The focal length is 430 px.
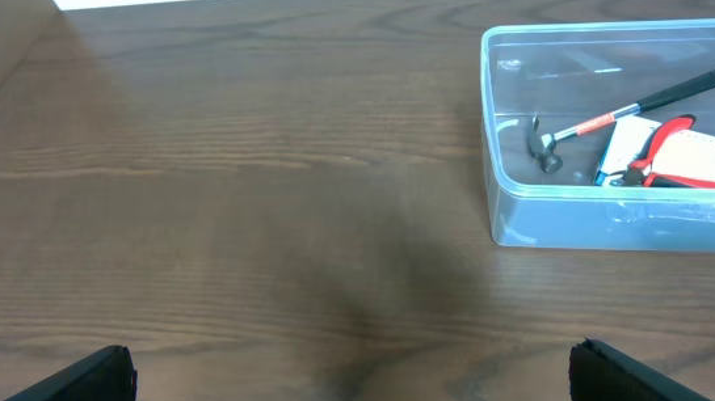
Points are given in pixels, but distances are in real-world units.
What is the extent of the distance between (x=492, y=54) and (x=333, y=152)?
0.592ft

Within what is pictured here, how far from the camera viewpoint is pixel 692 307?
0.314 metres

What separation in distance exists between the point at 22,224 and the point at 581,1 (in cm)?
70.7

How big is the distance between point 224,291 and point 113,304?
0.100 meters

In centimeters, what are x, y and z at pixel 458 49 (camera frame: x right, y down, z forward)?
(12.4, -18.6, 52.5)

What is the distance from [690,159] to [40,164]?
0.663 m

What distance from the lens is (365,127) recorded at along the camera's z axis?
464mm

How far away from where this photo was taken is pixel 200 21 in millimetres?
630

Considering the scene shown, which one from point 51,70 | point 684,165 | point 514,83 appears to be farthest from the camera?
point 51,70

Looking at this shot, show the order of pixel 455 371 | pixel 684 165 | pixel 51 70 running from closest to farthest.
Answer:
pixel 455 371 < pixel 684 165 < pixel 51 70

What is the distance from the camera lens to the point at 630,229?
317mm

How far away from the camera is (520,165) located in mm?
410

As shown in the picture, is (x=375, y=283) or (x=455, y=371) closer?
(x=455, y=371)

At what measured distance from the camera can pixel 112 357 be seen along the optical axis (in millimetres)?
88

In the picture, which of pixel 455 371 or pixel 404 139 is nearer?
pixel 455 371

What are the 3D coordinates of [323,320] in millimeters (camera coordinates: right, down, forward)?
(-27, 97, 343)

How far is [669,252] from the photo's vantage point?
1.122 feet

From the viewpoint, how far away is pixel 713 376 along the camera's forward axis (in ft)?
0.935

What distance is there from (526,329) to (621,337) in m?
0.068

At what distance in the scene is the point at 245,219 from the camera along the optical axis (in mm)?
411

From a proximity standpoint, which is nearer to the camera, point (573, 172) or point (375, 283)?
point (375, 283)

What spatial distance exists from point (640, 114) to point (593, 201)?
18.9 centimetres

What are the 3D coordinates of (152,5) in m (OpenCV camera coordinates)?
(-0.318, -0.303, 0.673)
